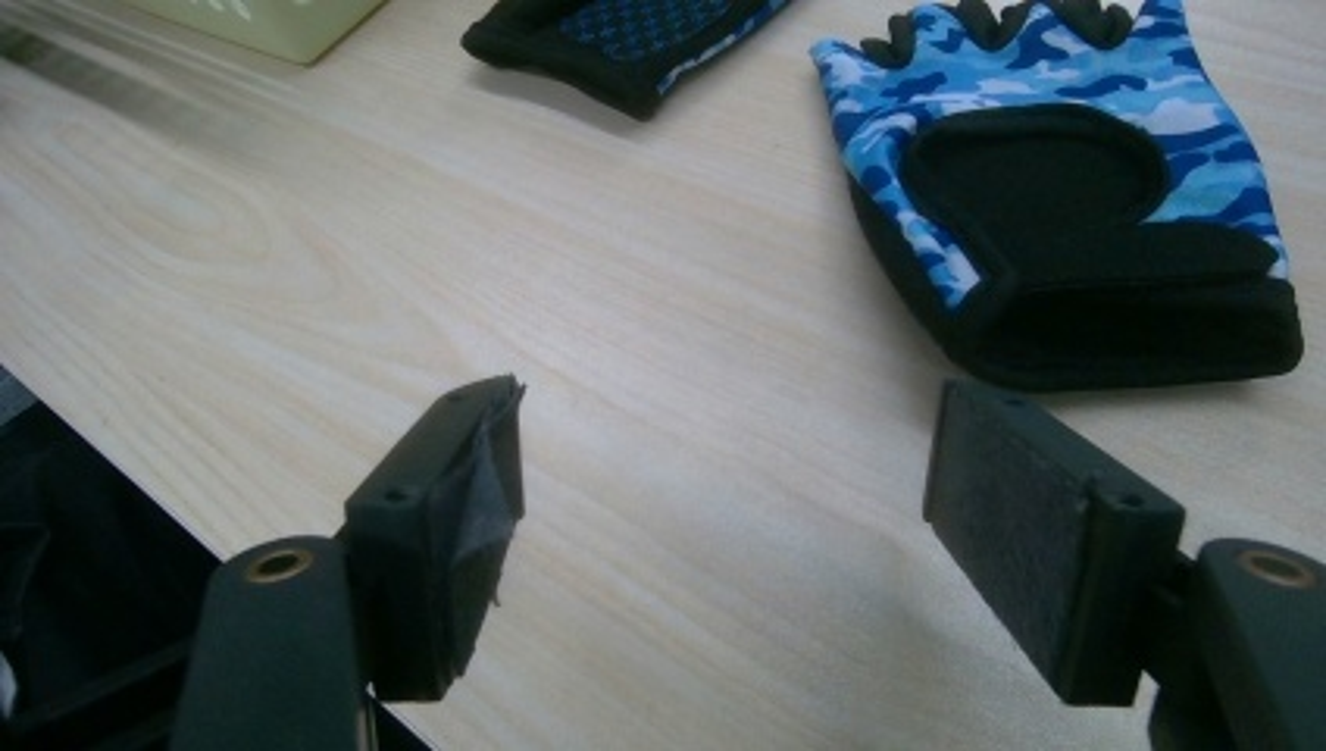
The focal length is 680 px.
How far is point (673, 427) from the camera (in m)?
0.144
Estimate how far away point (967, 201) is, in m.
0.143
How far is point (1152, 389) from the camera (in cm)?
13.3
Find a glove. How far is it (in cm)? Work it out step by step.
Location: (1061, 198)
Edge pixels: (877, 253), (1253, 147)
Span in the image = √((1253 - 877)² + (253 - 147)²) = 391 px
True span ≈ 8.0 cm
Distance from the camera = focal length · true span / span in the image = 680 · 8.0 / 391 = 13.9 cm
